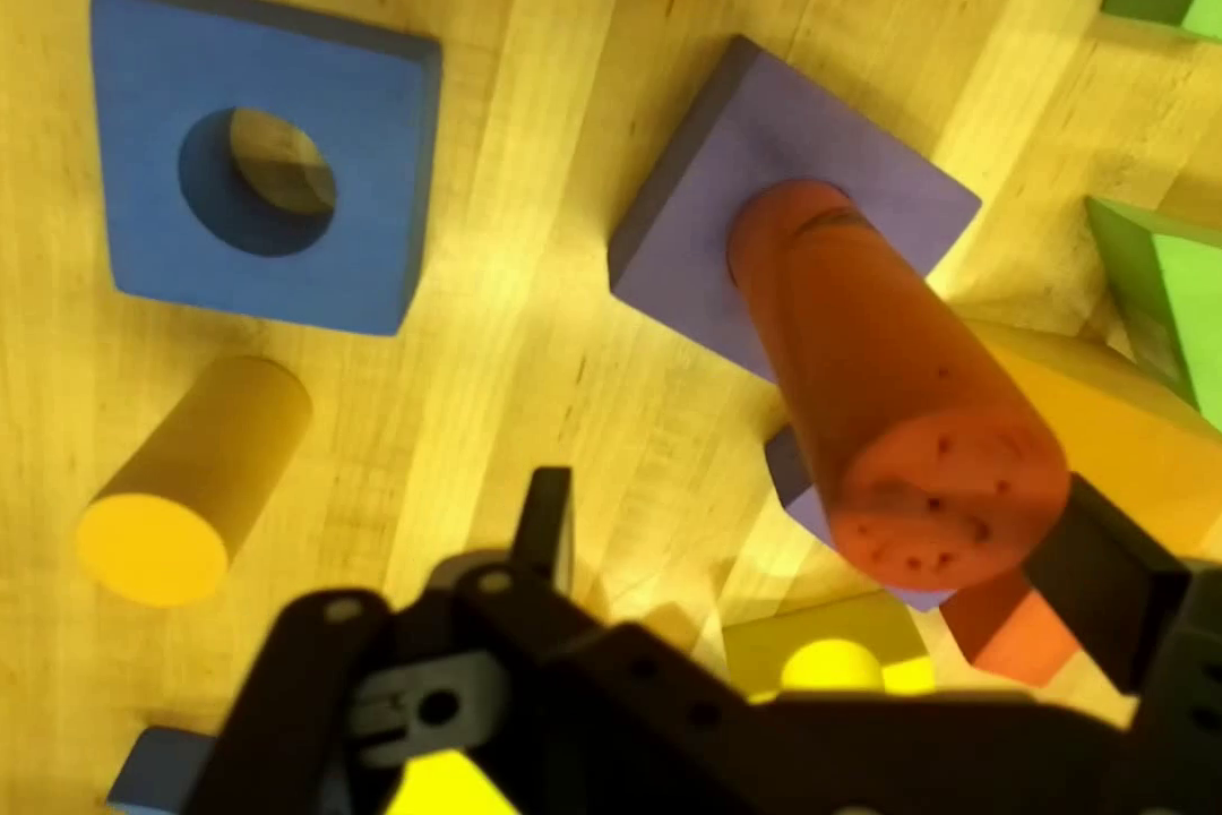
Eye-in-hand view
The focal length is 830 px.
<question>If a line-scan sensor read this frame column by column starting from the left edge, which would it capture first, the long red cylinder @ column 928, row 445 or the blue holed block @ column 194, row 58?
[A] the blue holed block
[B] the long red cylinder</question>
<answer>[A]</answer>
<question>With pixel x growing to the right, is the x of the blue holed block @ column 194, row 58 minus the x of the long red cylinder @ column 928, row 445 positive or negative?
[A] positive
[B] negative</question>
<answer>[B]</answer>
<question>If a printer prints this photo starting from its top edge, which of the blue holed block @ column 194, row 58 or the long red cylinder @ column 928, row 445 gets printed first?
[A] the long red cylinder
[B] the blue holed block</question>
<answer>[B]</answer>
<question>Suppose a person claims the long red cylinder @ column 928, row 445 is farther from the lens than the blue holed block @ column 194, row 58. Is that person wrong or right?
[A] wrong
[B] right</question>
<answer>[A]</answer>
